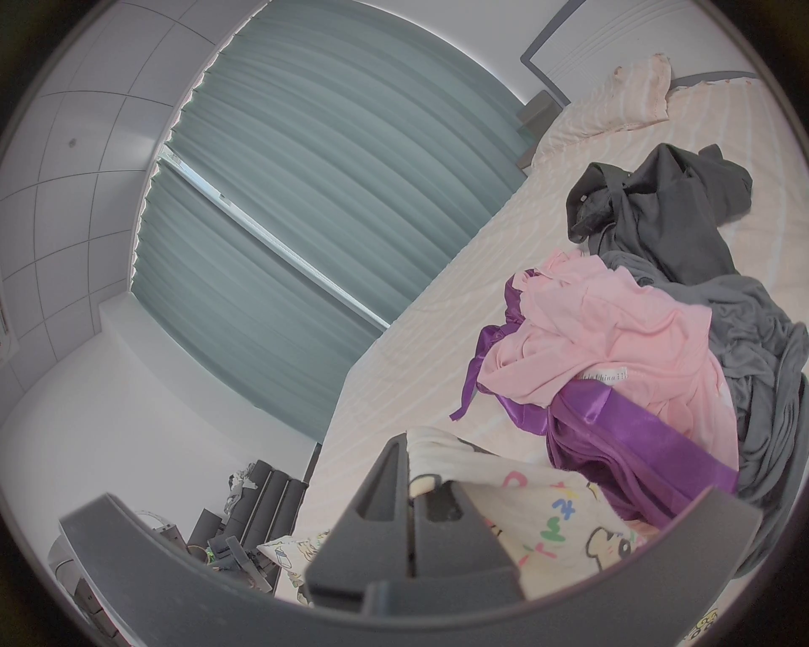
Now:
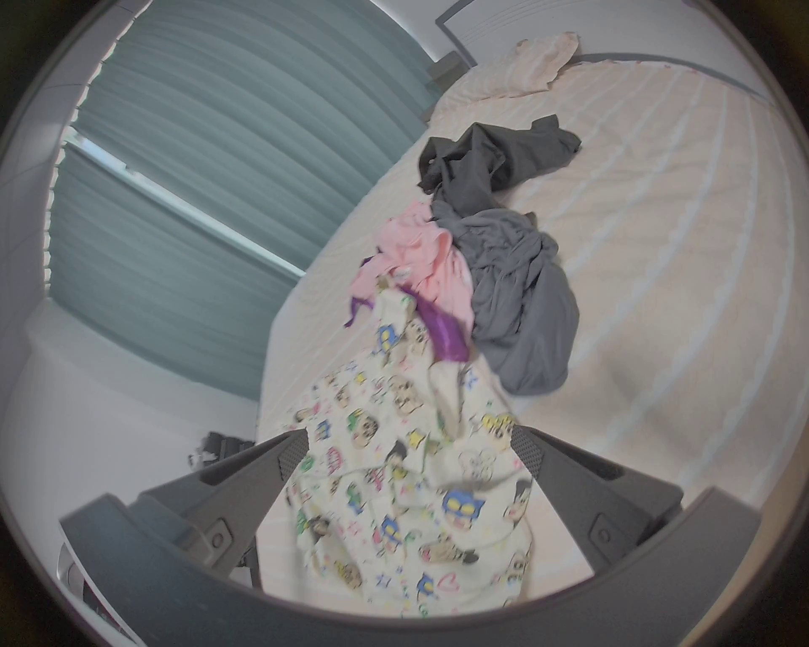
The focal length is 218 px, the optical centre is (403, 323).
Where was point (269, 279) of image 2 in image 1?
[353, 326]
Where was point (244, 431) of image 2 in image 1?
[294, 470]
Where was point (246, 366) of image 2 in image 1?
[315, 406]
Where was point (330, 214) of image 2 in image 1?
[425, 267]
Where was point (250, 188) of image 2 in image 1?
[343, 233]
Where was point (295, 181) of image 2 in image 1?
[389, 230]
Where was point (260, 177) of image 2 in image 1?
[354, 222]
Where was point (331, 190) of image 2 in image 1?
[426, 241]
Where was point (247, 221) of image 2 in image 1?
[338, 266]
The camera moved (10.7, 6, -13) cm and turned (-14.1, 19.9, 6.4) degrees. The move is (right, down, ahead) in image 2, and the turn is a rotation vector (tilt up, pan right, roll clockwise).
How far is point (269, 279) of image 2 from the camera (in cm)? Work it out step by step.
In image 1: (353, 326)
Lens distortion: too large to triangulate
Depth by eye: about 141.2 cm
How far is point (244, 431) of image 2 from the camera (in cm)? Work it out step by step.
In image 1: (294, 470)
Lens distortion: too large to triangulate
Depth by eye: about 176.1 cm
